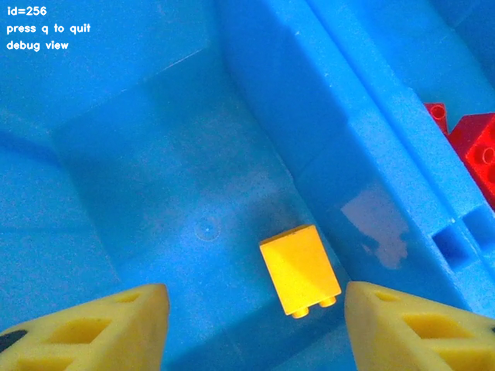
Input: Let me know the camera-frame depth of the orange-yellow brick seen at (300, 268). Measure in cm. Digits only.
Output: 15.9
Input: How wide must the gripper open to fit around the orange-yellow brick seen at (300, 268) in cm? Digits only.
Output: 3.2
